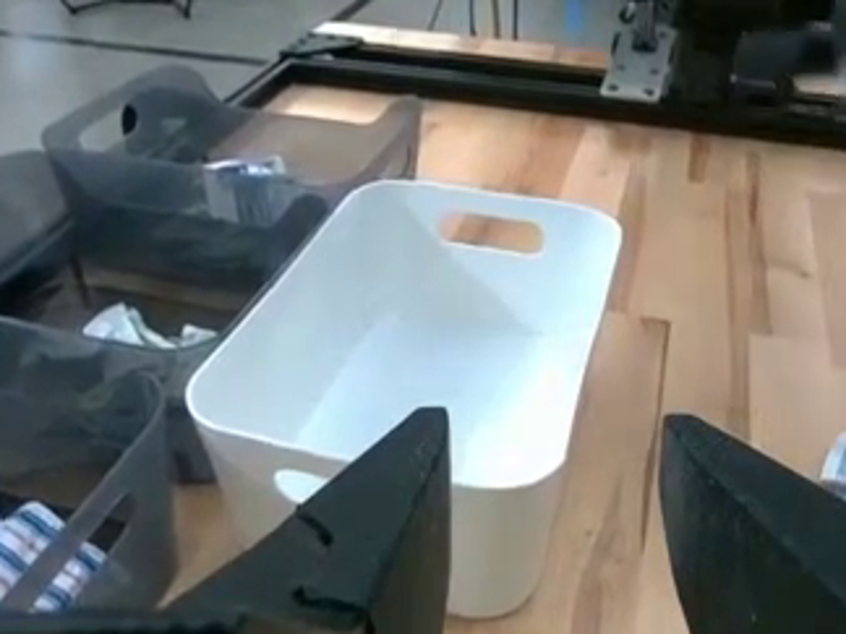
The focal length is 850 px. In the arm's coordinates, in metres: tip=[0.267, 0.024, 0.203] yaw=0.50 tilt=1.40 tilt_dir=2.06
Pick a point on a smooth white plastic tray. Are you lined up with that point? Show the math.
Smooth white plastic tray: at (403, 356)
Spot straight below the gripper: below the picture
Offset right in the picture: about -0.047 m
Offset up in the picture: about 0.284 m
Picture right, in the arm's axes = (cos(yaw), sin(yaw)) = (cos(0.50), sin(0.50)) = (0.878, 0.479)
Picture up, in the arm's axes = (-sin(yaw), cos(yaw)) = (-0.479, 0.878)
Move = offset right * picture right + offset up * picture up = -0.047 * (0.878, 0.479) + 0.284 * (-0.479, 0.878) = (-0.177, 0.227) m
Goal = tip + move = (0.267, 0.024) + (-0.177, 0.227) = (0.090, 0.251) m
Length of the move = sqrt((-0.177)^2 + 0.227^2) = 0.288 m
Lined up (within 0.02 m)? 0.288 >= 0.02, so no
